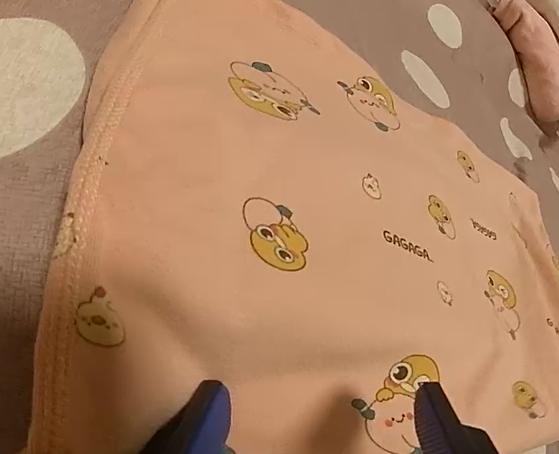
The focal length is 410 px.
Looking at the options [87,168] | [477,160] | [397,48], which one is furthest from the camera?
[397,48]

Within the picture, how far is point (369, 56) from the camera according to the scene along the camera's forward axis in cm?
29.1

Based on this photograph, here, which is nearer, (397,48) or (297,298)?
(297,298)

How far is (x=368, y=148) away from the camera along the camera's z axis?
0.644 feet

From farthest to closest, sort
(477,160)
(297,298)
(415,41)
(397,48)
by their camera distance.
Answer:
(415,41), (397,48), (477,160), (297,298)

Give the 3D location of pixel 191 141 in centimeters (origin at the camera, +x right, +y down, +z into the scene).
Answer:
(-2.9, -2.8, 13.1)

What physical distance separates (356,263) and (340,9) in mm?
249

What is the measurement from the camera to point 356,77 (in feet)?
0.75

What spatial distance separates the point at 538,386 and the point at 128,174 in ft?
0.79

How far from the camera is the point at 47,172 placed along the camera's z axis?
4.28 inches

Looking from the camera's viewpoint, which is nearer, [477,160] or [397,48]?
[477,160]

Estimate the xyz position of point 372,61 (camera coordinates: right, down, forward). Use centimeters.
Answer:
(6.7, -12.8, 29.0)

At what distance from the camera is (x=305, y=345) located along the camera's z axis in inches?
4.90

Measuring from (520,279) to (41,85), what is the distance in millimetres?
291

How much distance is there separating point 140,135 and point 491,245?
0.22 meters

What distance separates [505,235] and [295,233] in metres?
0.20

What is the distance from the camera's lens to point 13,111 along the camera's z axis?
109mm

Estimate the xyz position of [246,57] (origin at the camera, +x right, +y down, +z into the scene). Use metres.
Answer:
(-0.016, -0.077, 0.174)

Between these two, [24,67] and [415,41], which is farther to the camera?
[415,41]

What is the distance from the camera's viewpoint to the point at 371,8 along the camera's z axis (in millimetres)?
353

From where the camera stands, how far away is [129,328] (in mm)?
92

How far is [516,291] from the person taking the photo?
23.4 cm

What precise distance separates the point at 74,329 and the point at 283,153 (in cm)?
10.0
